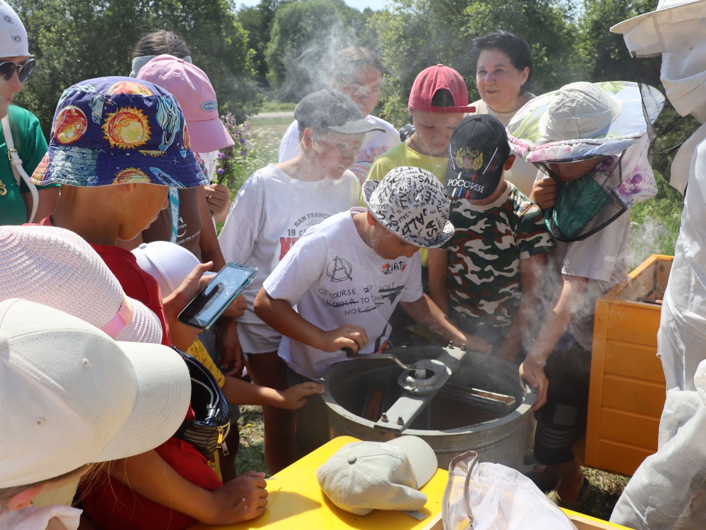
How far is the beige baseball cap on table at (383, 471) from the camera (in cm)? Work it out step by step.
Edge pixels: (316, 477), (436, 471)
True size ≈ 31.8 cm
Apparent size = √((436 − 316)² + (477 − 471)²) = 120 px
Focal length ≈ 580 px
Depth = focal length × true size ÷ apparent size = 580 × 31.8 ÷ 120 = 153.7 cm
